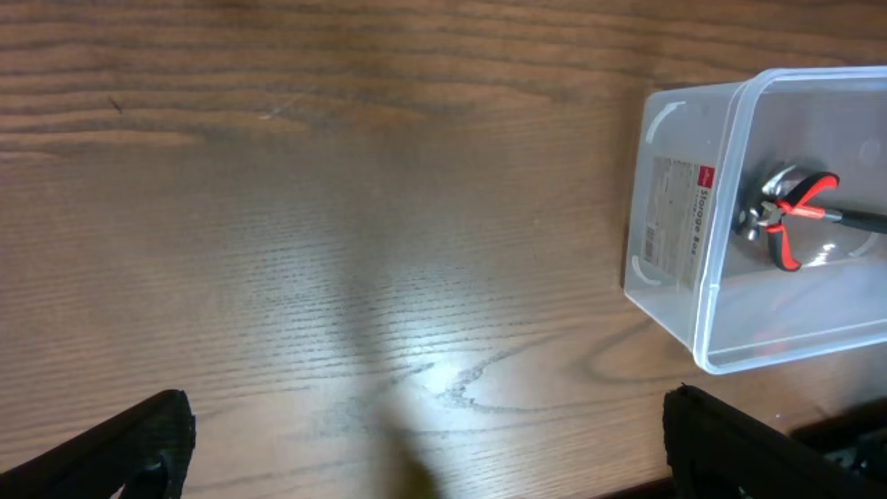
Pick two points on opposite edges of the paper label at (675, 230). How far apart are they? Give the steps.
Actual span: about 7.4 cm
Edges: (669, 273), (686, 162)
Span in pixels = sqrt((686 - 669)^2 + (273 - 162)^2) = 112 px
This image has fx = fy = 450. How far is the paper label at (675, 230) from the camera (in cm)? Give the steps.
Distance from the camera = focal length * actual span / span in pixels = 450 * 7.4 / 112 = 29.7 cm
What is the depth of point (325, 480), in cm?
36.2
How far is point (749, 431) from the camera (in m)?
0.07
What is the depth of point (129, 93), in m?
0.25
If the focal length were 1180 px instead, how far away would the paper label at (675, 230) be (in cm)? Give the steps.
Distance from the camera = focal length * actual span / span in pixels = 1180 * 7.4 / 112 = 78.0 cm
